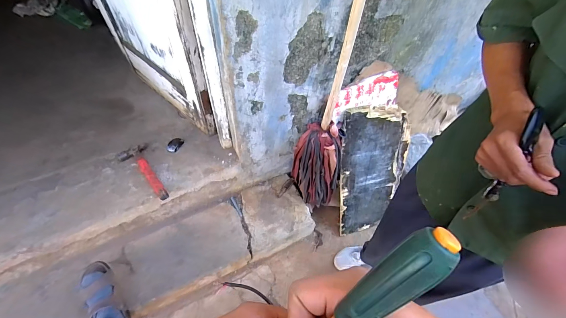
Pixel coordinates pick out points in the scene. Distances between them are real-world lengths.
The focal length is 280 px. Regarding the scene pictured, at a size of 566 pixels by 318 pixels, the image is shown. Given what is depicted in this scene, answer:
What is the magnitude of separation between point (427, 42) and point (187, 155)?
114.1 cm

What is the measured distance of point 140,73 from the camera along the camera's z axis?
143.5 centimetres

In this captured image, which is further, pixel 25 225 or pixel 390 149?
pixel 390 149

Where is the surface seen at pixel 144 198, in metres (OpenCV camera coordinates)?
(-0.554, 0.157, 1.114)

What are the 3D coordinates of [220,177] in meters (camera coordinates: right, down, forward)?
(-0.274, 0.080, 1.219)

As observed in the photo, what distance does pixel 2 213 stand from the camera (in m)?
1.032

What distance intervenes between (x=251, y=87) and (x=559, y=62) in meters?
0.724

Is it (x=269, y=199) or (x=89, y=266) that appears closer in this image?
(x=89, y=266)

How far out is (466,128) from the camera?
58.3 cm

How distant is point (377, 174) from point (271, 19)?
921mm

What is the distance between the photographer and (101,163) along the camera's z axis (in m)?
1.179

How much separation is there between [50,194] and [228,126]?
74.9cm

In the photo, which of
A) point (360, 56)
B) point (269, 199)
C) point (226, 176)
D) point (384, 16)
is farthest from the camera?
point (269, 199)

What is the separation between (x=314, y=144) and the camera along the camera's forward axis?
1143 mm

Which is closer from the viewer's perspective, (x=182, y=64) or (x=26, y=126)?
(x=182, y=64)

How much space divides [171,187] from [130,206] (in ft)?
0.542

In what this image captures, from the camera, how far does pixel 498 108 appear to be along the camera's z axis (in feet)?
1.455

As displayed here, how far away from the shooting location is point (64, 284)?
111.3 centimetres

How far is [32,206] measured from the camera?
1062mm

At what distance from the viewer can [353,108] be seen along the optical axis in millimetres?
1197

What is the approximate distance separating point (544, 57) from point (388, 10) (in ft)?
2.061

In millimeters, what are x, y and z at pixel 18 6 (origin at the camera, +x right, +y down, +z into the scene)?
(-1724, -993, 1812)

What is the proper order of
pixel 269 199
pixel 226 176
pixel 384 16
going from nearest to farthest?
pixel 384 16, pixel 226 176, pixel 269 199
